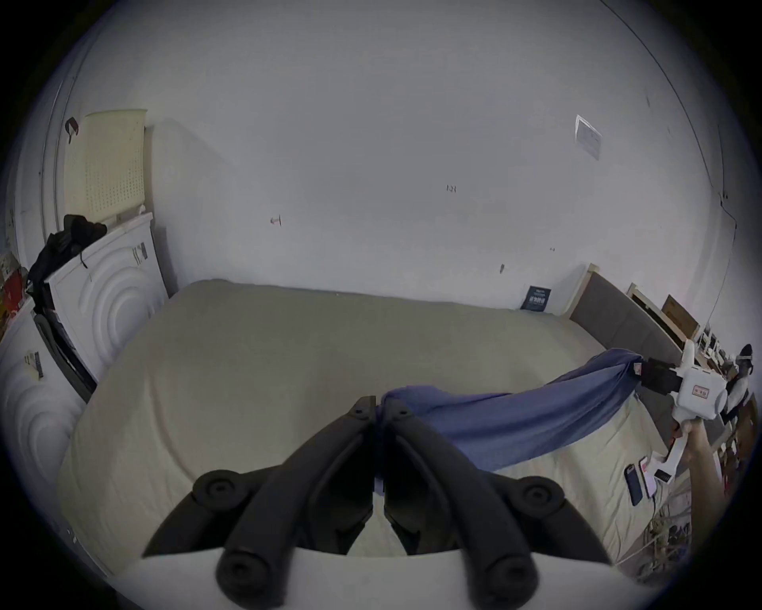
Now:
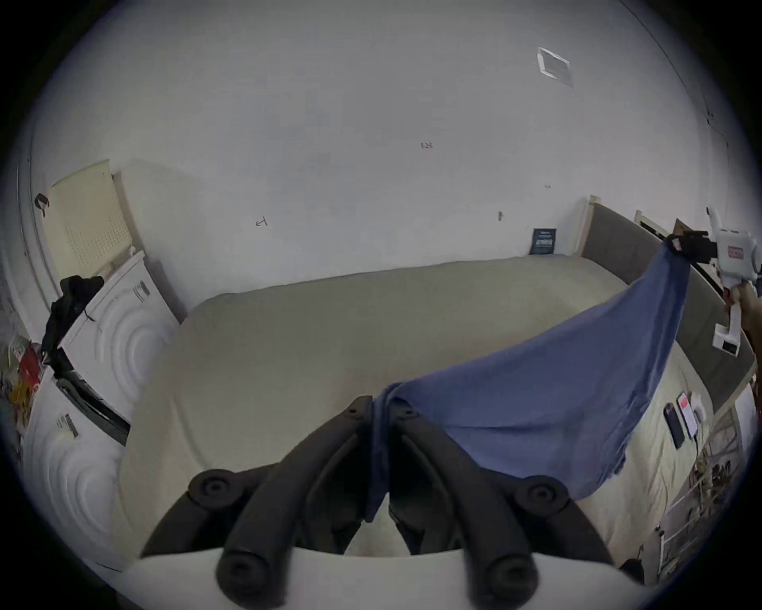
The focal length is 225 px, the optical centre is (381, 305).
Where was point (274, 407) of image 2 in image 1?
[252, 406]
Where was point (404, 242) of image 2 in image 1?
[407, 273]
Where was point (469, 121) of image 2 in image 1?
[495, 174]
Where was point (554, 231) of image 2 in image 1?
[548, 291]
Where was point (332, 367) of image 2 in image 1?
[317, 380]
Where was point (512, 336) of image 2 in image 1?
[492, 383]
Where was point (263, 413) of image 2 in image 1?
[240, 409]
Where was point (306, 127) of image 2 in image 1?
[344, 141]
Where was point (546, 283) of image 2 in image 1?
[531, 339]
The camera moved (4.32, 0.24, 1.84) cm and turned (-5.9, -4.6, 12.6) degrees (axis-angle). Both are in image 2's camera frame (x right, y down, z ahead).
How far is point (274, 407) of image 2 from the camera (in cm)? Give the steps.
Same point in image 1: (252, 406)
Lens distortion: too large to triangulate
Depth by eye ≈ 44.1 cm
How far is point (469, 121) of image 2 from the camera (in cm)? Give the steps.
Same point in image 1: (495, 174)
Lens distortion: too large to triangulate
Depth by eye ≈ 59.0 cm
